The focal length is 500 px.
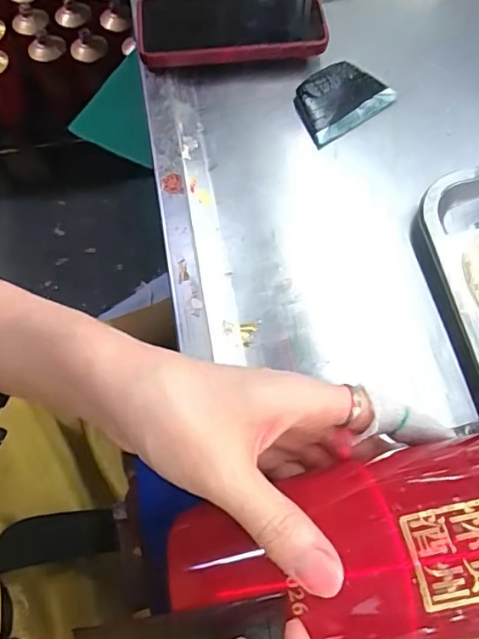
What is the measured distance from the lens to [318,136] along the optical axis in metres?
0.42

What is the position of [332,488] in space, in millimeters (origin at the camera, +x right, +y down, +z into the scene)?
(42, 76, 225)

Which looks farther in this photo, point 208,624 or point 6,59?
point 6,59

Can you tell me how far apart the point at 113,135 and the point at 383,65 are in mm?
388

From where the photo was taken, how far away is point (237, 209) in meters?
0.40

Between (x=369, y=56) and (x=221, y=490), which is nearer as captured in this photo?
(x=221, y=490)

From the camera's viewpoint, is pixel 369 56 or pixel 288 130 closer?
pixel 288 130

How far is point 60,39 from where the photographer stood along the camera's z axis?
3.263ft

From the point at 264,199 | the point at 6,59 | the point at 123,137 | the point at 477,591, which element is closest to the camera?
the point at 477,591

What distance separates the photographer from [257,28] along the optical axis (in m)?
0.51

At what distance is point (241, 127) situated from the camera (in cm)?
42.8

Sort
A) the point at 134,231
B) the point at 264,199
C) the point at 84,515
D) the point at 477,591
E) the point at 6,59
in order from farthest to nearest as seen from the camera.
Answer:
the point at 134,231
the point at 6,59
the point at 264,199
the point at 84,515
the point at 477,591

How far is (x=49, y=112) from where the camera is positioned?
1067mm

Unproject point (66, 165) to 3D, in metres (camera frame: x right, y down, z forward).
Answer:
(-0.405, -0.362, 1.166)

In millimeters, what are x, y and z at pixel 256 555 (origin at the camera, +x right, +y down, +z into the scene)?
(8, 104, 220)

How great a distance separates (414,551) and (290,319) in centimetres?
19.8

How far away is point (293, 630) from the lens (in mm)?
187

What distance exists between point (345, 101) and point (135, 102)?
411mm

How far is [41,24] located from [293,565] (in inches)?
47.57

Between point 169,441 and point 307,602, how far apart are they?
0.08 metres

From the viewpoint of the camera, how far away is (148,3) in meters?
0.47

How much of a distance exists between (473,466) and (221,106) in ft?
1.17

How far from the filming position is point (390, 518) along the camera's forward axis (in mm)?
197
